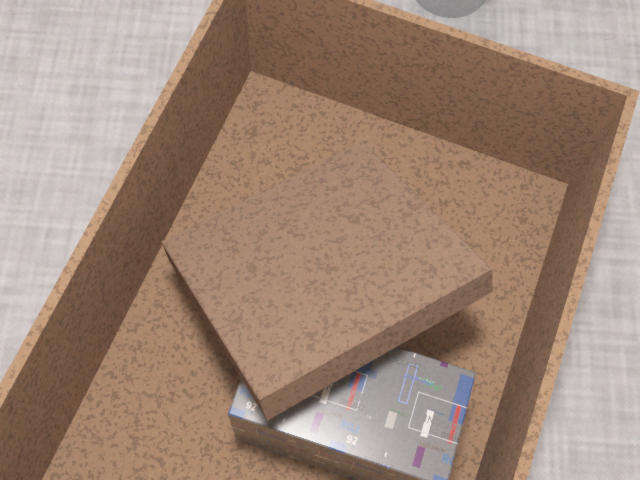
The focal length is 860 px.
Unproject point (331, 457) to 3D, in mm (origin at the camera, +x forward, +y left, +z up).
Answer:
(483, -6, -123)

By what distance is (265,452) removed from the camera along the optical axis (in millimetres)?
535

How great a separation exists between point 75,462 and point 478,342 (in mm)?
268

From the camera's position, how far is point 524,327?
1.856 ft

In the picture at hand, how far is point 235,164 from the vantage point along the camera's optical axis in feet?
2.009

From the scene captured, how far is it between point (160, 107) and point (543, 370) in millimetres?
258

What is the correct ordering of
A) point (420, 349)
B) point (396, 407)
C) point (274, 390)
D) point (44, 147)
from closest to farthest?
1. point (274, 390)
2. point (396, 407)
3. point (420, 349)
4. point (44, 147)

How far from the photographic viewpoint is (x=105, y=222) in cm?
47.0

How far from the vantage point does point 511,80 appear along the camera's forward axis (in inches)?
21.09

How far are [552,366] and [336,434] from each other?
0.392 feet

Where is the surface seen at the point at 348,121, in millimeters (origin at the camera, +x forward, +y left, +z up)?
(629, -21, 87)

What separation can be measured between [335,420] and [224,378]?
113 millimetres

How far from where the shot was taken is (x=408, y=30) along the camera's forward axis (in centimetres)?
53.1

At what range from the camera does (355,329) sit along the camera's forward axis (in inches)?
17.36

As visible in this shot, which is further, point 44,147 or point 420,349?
point 44,147

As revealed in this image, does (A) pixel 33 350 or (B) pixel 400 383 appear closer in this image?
(A) pixel 33 350

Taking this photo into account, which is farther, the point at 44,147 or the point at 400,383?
the point at 44,147

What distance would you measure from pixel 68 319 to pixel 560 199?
347mm

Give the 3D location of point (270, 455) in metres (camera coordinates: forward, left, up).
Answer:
(0.534, 0.031, -0.134)

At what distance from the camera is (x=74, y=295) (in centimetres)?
46.5

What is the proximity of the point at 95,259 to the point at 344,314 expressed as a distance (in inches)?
5.63

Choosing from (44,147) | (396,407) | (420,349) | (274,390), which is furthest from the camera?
(44,147)

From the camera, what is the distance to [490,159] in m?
0.621
